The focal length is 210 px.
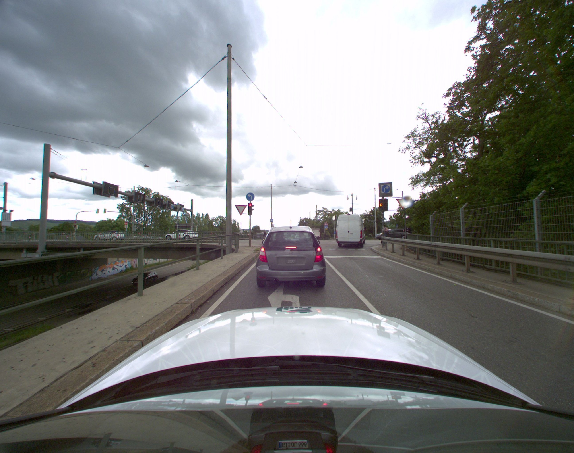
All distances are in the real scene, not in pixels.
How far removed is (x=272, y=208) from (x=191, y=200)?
16.0m

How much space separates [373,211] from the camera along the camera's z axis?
49.2 metres

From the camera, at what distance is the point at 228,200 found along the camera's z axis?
11.8 m

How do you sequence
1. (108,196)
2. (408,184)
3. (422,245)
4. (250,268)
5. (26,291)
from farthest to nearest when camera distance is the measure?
(26,291), (108,196), (408,184), (422,245), (250,268)

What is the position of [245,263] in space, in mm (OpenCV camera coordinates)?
(-1759, 1434, 8204)

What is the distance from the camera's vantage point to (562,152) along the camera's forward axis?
7.13m

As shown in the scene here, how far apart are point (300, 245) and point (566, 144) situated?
9209 mm

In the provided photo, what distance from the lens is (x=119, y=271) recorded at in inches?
1702

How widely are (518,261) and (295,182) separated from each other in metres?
29.6

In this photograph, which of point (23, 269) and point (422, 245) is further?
point (23, 269)

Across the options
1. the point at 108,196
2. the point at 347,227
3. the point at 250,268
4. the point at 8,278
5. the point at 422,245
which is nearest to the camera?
the point at 250,268

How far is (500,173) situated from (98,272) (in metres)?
52.4

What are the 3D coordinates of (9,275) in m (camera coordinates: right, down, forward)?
(-33.61, 5.91, 25.61)

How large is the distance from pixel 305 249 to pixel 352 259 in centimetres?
563

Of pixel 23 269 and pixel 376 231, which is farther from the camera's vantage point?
pixel 376 231

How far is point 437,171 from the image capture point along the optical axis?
56.1 feet

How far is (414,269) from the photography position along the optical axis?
773 cm

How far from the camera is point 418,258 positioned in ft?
29.9

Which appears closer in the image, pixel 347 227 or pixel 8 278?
pixel 347 227

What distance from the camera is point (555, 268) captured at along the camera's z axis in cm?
426

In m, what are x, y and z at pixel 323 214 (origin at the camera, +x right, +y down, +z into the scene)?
(10.85, -3.65, 72.51)

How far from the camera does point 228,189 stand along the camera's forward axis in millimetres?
11772

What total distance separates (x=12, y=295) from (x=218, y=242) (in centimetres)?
3063
